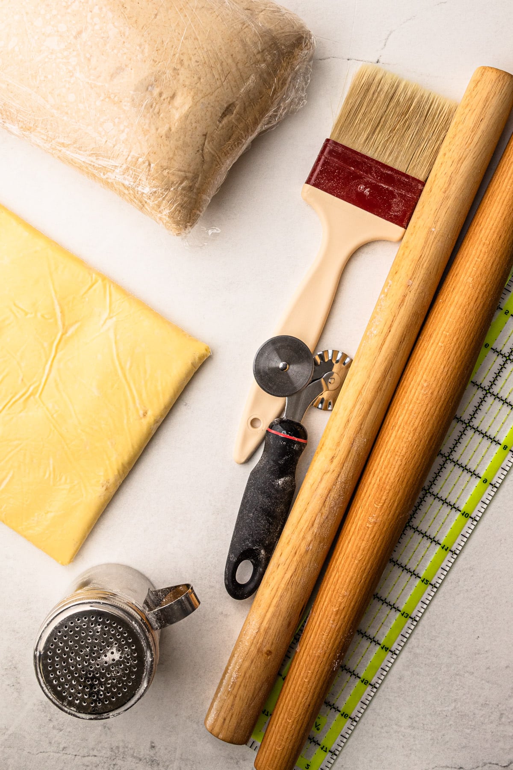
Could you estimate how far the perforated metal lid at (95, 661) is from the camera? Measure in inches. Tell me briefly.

The perforated metal lid at (95, 661) sits about 14.3 in away.

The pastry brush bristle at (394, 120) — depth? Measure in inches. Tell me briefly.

Maybe 16.0 in.

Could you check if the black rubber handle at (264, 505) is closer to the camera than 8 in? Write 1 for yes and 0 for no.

0

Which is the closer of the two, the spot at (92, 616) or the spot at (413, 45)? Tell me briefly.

That would be the spot at (92, 616).

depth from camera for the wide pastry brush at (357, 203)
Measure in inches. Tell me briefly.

Estimated at 16.1 in.

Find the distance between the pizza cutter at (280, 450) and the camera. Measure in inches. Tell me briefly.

Close to 15.5 in.

